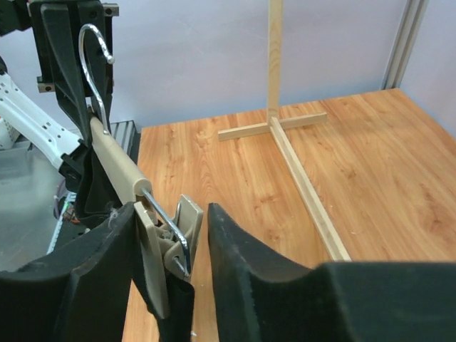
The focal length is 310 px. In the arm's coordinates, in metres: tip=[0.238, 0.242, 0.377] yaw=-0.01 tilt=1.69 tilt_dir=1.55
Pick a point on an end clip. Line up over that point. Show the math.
End clip: at (182, 236)
Going straight down, the gripper lands: below the image
Error right in the image ≈ 0.005 m
Error up in the image ≈ -0.018 m, after correcting for the viewing angle (in raw pixels, the point is above the landing spot)
Image right, in the arm's axes = (cos(yaw), sin(yaw)) = (cos(-0.01), sin(-0.01)) = (1.000, -0.010)
Image up, in the arm's axes = (-sin(yaw), cos(yaw)) = (0.010, 1.000)
Move = error right × image right + error up × image up = 0.005 × (1.000, -0.010) + (-0.018) × (0.010, 1.000) = (0.005, -0.018) m
Goal = tip + move = (0.238, 0.242) + (0.005, -0.018) = (0.243, 0.224) m
Distance to move = √(0.005² + (-0.018)²) = 0.019 m
Lined up before the move (within 0.02 m)? 0.019 < 0.02, so yes
